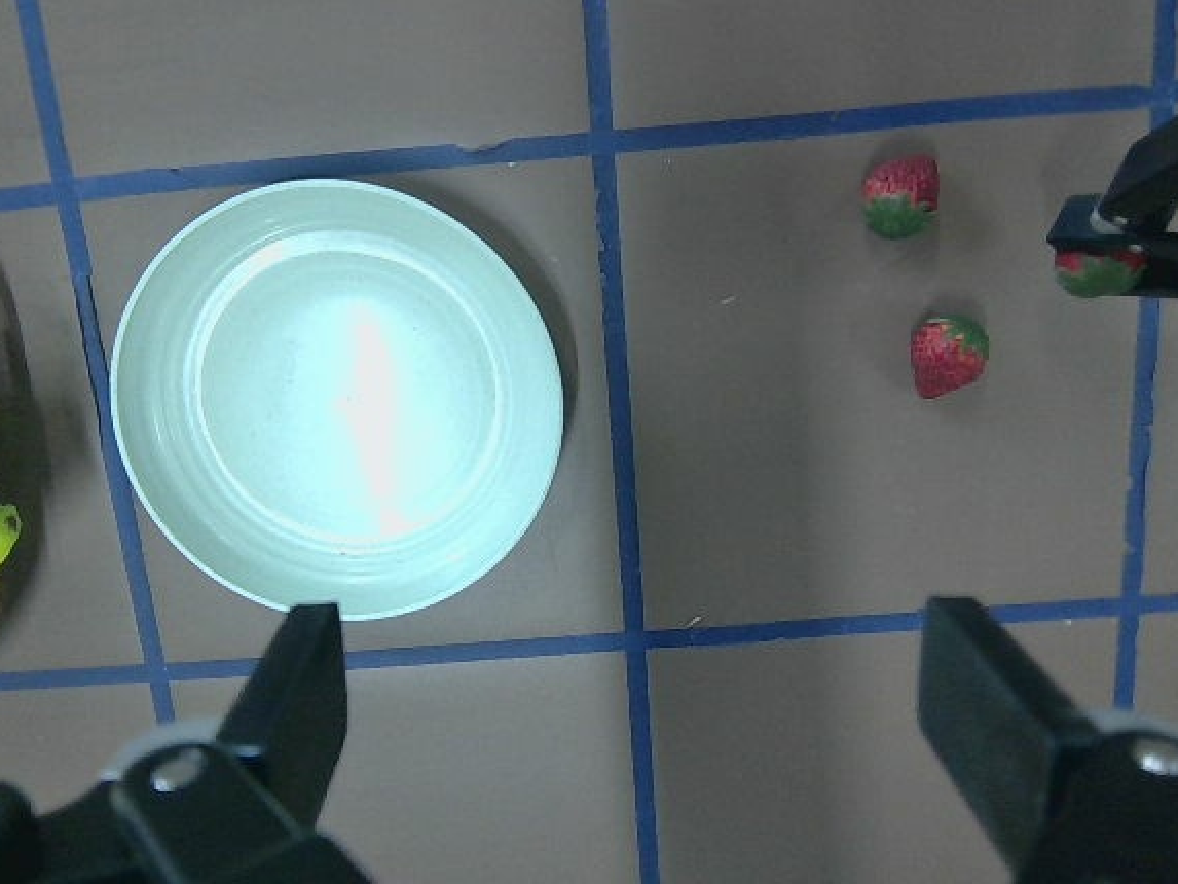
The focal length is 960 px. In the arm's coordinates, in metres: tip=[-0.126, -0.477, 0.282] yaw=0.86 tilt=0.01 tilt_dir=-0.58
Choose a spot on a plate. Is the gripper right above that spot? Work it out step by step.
Plate: pixel (336, 389)
Going straight down, the gripper lands at: (600, 340)
Offset right in the picture ≈ -0.120 m
Offset up in the picture ≈ -0.020 m
Picture right, in the arm's axes = (cos(yaw), sin(yaw)) = (cos(0.86), sin(0.86)) = (0.652, 0.758)
Picture up, in the arm's axes = (-sin(yaw), cos(yaw)) = (-0.758, 0.652)
Move = offset right × picture right + offset up × picture up = -0.120 × (0.652, 0.758) + (-0.020) × (-0.758, 0.652) = (-0.063, -0.104) m
New position = tip + move = (-0.126, -0.477) + (-0.063, -0.104) = (-0.189, -0.581) m
Length of the move = √((-0.063)² + (-0.104)²) = 0.122 m
Lined up (within 0.02 m)? 0.122 ≥ 0.02, so no
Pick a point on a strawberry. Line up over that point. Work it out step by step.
Strawberry: pixel (899, 186)
Going straight down, the gripper lands at: (600, 340)
Offset right in the picture ≈ 0.122 m
Offset up in the picture ≈ 0.067 m
Picture right, in the arm's axes = (cos(yaw), sin(yaw)) = (cos(0.86), sin(0.86)) = (0.652, 0.758)
Picture up, in the arm's axes = (-sin(yaw), cos(yaw)) = (-0.758, 0.652)
Move = offset right × picture right + offset up × picture up = 0.122 × (0.652, 0.758) + 0.067 × (-0.758, 0.652) = (0.029, 0.136) m
New position = tip + move = (-0.126, -0.477) + (0.029, 0.136) = (-0.097, -0.341) m
Length of the move = √(0.029² + 0.136²) = 0.139 m
Lined up to begin with (within 0.02 m)? 0.139 ≥ 0.02, so no
